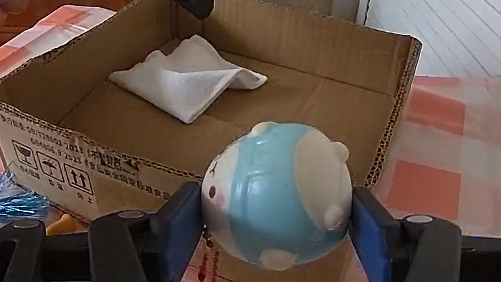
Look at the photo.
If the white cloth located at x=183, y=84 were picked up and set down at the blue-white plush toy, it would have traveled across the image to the right.
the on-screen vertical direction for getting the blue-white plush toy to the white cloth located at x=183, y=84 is up
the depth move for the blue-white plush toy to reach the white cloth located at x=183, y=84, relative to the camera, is farther
